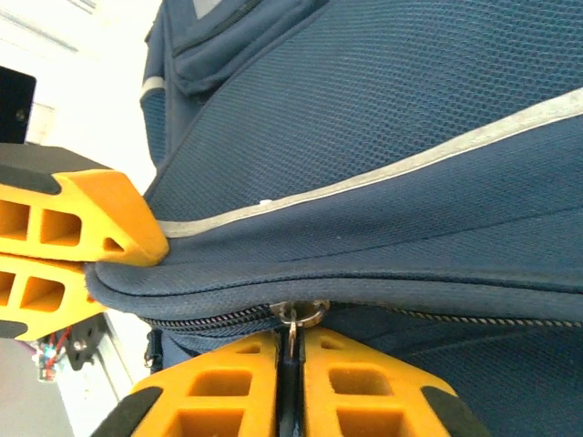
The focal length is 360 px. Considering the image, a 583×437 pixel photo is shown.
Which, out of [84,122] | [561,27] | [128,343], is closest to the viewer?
[561,27]

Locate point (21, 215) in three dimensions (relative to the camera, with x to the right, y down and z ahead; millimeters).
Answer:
(-78, 0, 103)

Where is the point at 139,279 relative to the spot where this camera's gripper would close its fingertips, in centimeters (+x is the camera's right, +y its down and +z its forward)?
(-4.2, -1.6, 0.4)

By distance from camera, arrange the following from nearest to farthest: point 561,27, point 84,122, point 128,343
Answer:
1. point 561,27
2. point 128,343
3. point 84,122

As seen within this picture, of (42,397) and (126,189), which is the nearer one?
(126,189)

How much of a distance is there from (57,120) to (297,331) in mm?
606

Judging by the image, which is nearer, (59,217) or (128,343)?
(59,217)

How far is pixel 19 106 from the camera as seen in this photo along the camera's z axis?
0.14 m

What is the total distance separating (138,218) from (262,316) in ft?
0.20

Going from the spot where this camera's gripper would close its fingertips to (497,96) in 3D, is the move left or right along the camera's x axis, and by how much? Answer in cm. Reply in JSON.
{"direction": "right", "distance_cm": 5.6}

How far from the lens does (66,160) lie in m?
0.11

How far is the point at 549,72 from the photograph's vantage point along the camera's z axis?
3.60 inches

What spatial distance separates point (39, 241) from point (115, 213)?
0.02 meters

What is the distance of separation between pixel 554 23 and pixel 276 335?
0.350 ft

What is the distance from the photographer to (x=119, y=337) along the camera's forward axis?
360 mm

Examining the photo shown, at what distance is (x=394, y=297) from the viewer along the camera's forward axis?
0.07 meters

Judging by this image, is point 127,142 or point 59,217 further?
point 127,142

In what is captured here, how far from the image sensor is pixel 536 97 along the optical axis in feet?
0.30

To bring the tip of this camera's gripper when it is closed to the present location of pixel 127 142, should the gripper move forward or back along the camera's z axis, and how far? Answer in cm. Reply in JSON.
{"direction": "forward", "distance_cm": 31.1}

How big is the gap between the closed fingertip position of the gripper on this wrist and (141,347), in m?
0.29

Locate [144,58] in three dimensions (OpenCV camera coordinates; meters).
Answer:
(-0.167, -0.182, 0.410)

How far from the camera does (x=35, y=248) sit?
0.333ft

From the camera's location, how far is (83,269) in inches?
4.25

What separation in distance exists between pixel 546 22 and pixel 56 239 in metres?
0.15

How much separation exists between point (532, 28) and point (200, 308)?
11.3cm

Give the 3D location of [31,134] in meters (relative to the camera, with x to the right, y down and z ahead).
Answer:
(-0.436, -0.139, 0.601)

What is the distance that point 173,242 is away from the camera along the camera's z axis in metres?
0.13
